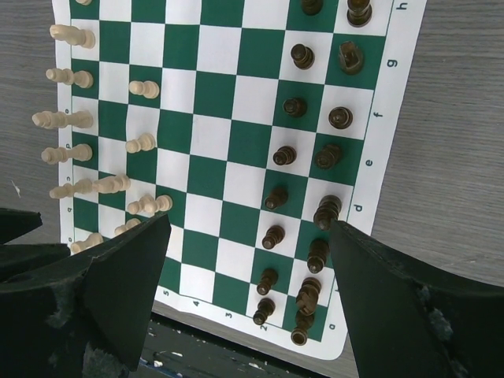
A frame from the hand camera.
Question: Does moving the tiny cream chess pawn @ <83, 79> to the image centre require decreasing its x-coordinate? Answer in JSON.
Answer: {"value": "no"}

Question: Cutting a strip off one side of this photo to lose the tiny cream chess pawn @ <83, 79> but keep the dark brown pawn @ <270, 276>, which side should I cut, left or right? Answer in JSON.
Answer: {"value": "left"}

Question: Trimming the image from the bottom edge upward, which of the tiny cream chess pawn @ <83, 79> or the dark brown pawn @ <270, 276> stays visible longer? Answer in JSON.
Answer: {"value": "the tiny cream chess pawn"}

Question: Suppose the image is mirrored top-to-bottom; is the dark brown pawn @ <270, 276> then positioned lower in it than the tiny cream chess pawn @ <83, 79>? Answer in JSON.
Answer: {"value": "no"}

